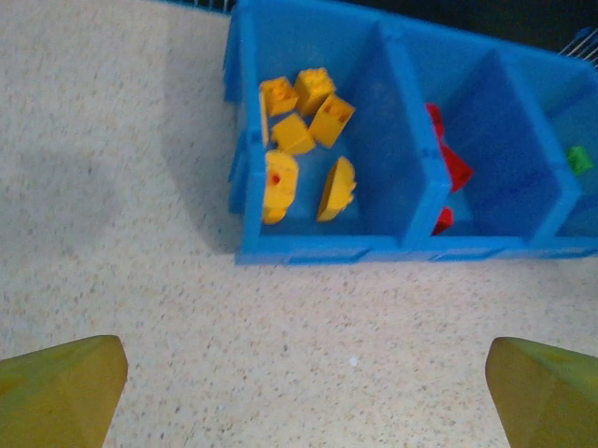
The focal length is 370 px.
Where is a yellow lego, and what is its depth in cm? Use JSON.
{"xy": [337, 196], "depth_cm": 35.4}
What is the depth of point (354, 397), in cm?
31.0
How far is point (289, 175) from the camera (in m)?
0.343
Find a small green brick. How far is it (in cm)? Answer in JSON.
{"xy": [577, 158], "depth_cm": 46.1}
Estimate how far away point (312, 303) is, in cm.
33.5
